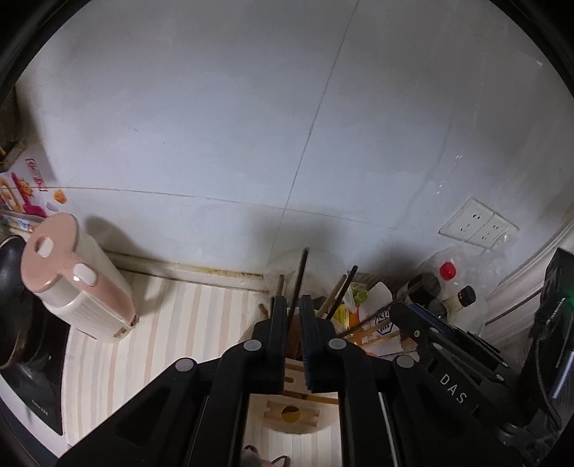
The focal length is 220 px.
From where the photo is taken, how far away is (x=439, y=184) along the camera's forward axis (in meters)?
0.231

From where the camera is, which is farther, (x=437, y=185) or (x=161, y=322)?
(x=161, y=322)

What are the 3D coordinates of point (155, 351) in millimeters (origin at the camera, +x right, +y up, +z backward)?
(-245, -201, -314)

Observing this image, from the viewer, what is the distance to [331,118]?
178mm

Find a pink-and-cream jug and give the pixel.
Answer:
(79,280)

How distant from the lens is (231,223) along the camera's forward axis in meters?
0.299

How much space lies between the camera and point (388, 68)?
5.09 inches

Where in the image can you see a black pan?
(14, 305)

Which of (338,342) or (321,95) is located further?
(321,95)

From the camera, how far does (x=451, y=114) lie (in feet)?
0.498

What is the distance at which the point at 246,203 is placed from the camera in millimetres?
269

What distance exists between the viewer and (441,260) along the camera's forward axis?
341 millimetres

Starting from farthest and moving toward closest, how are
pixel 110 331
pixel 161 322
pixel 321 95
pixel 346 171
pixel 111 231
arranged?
pixel 161 322
pixel 111 231
pixel 110 331
pixel 346 171
pixel 321 95

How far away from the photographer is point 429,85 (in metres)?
0.133

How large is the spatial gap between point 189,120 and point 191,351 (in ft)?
1.194

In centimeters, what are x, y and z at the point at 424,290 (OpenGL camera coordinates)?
(24.8, -8.8, -34.1)

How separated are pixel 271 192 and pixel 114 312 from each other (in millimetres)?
255

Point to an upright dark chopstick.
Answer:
[299,276]

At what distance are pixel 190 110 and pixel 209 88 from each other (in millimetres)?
29

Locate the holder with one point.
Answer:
(294, 412)

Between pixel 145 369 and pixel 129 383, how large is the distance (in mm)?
49
